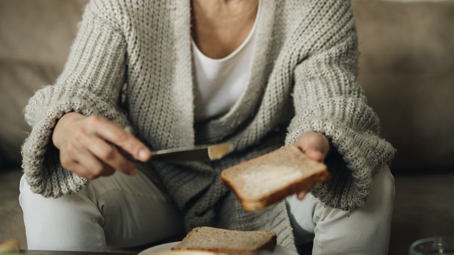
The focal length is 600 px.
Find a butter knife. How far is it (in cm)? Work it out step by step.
Pixel: (191, 153)
Endpoints: (128, 158), (232, 149)
Apparent size = sqrt((232 - 128)^2 + (158 - 149)^2) = 104 px
True size ≈ 12.0 cm
Distance = focal length * true size / apparent size = 600 * 12.0 / 104 = 69.2 cm
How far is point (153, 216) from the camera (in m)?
0.921
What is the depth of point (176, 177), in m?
0.985
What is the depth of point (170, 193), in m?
0.987
